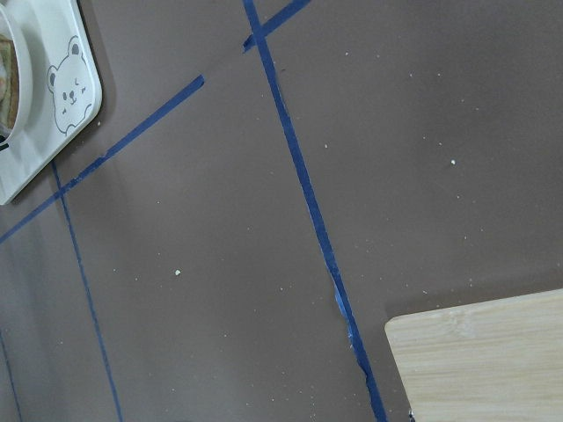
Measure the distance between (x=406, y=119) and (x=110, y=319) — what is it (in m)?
0.454

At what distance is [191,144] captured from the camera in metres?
0.397

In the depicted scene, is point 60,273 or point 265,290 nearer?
point 265,290

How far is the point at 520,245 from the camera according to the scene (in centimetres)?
23.7

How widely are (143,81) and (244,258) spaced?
22.0 centimetres

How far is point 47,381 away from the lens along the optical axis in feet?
2.240

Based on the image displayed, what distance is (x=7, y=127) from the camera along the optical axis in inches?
23.16

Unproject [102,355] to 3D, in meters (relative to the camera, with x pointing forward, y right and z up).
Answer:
(0.557, -0.246, -0.201)

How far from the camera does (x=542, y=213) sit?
229 mm

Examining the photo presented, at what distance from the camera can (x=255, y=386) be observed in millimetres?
385

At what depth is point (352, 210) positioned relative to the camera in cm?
30.1

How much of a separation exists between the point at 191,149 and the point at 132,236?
150mm

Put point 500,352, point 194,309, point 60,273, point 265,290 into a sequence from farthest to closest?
point 60,273
point 194,309
point 265,290
point 500,352

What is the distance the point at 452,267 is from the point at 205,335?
26.3 cm

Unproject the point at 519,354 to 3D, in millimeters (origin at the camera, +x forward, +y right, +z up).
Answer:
(229, 135, -82)

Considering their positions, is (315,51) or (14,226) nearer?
(315,51)

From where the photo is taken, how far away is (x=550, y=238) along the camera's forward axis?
0.228m

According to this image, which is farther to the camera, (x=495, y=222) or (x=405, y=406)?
(x=405, y=406)

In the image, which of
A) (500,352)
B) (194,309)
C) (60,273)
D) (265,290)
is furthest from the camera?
(60,273)

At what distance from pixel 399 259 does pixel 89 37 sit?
441 mm

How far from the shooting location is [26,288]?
68.8cm

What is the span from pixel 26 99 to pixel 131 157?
23.3 centimetres

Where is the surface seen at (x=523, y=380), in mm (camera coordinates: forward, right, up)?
(229, 137, -97)
